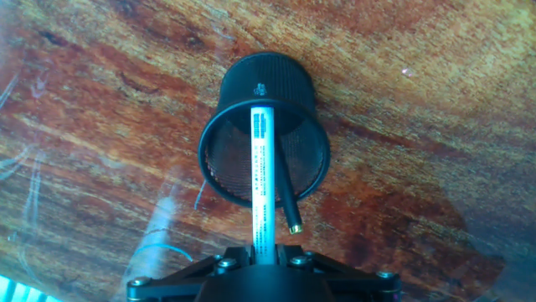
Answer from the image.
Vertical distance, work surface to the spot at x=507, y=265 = 0.0 cm.
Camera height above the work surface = 30.8 cm.
